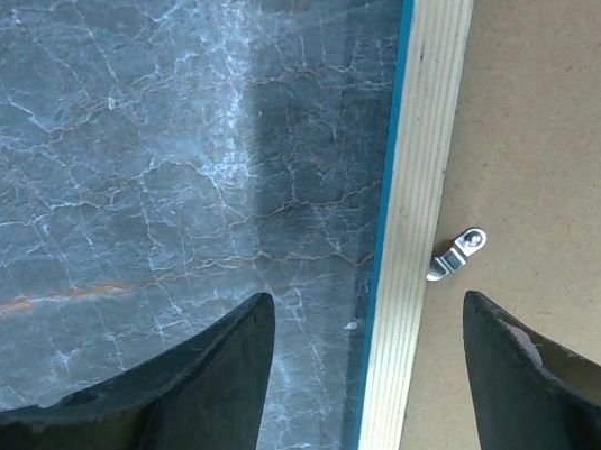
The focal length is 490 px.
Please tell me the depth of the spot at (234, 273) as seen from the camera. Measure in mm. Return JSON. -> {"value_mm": 172}
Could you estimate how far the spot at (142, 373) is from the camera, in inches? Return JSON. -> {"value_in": 3.6}
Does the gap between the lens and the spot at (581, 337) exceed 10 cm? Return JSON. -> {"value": true}
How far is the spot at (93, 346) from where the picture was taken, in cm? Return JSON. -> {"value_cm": 18.9}
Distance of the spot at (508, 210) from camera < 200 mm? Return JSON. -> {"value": true}
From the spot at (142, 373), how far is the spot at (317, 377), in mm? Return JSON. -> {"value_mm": 109}
